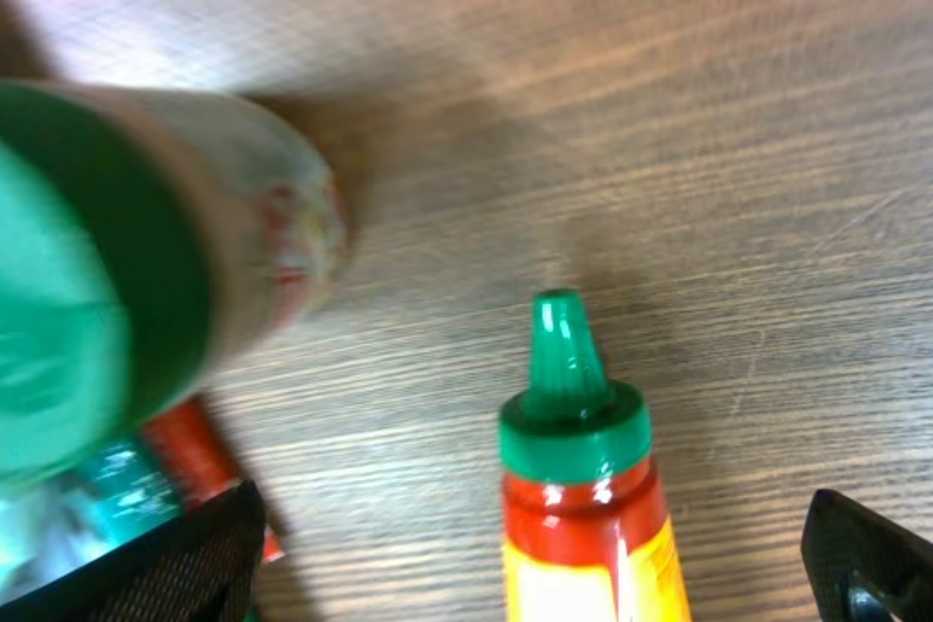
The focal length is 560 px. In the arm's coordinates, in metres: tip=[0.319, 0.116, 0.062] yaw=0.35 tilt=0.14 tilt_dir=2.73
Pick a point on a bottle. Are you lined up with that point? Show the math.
Bottle: pixel (591, 552)
Spot straight below the gripper: (552, 390)
Gap right in the picture ~ 0.010 m
Gap up in the picture ~ -0.033 m
Picture right, in the arm's axes = (cos(yaw), sin(yaw)) = (cos(0.35), sin(0.35)) = (0.939, 0.343)
Picture up, in the arm's axes = (-sin(yaw), cos(yaw)) = (-0.343, 0.939)
Move = gap right * picture right + gap up * picture up = 0.010 * (0.939, 0.343) + (-0.033) * (-0.343, 0.939) = (0.021, -0.028) m
Goal = tip + move = (0.319, 0.116) + (0.021, -0.028) = (0.340, 0.088) m
Distance to move = sqrt(0.021**2 + (-0.028)**2) = 0.035 m
Lined up (within 0.02 m)? 0.035 >= 0.02, so no
